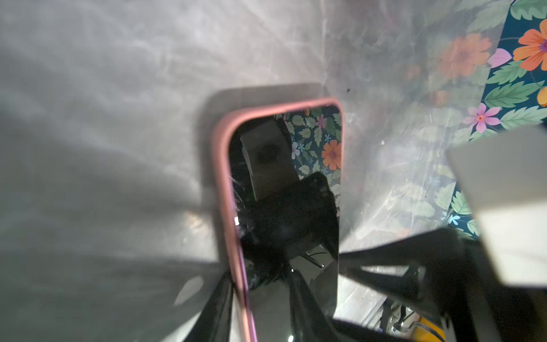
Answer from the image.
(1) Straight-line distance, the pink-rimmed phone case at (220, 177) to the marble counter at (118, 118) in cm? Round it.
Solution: 4 cm
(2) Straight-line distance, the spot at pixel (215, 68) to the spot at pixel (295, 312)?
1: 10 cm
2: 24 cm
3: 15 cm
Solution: 1
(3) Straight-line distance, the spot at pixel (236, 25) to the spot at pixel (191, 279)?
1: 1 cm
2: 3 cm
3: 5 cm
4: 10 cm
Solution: 4
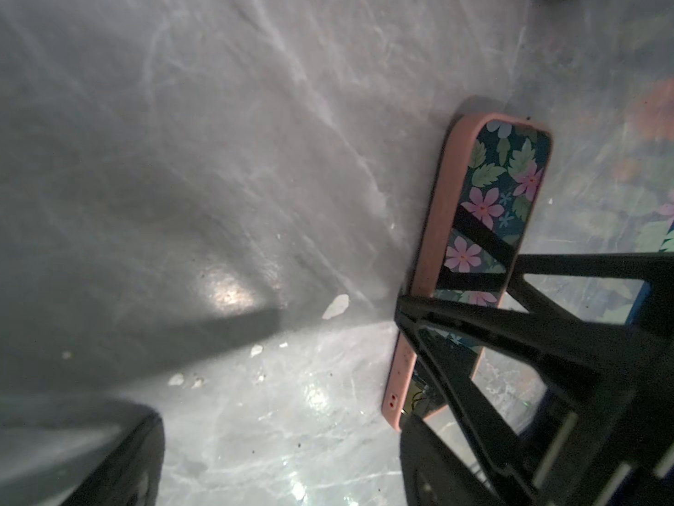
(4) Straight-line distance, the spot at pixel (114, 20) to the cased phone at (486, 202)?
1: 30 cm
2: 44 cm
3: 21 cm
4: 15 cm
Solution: 4
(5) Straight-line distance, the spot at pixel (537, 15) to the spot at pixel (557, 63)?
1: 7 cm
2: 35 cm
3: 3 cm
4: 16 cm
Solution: 3
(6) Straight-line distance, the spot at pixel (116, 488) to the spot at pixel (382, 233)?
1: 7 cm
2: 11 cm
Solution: 2
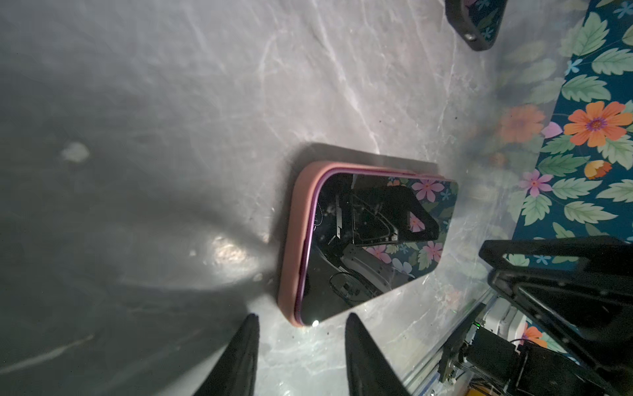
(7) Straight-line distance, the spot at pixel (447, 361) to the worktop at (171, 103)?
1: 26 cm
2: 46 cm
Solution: 2
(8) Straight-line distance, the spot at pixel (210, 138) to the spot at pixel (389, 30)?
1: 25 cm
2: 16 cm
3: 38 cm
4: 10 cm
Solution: 4
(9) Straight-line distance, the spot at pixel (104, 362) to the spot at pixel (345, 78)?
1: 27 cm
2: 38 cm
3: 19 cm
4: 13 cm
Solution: 4
